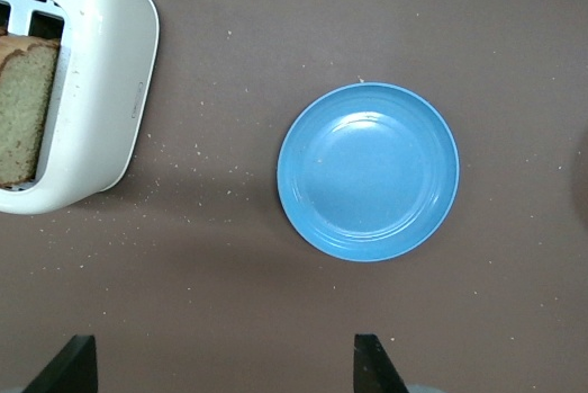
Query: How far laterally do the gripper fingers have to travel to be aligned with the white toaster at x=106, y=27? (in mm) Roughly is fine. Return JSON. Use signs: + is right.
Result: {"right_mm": -103}
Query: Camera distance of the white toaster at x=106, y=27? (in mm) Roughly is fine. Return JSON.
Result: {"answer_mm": 330}
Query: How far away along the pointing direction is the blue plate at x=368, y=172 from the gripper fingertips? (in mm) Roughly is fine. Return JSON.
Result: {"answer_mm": 334}
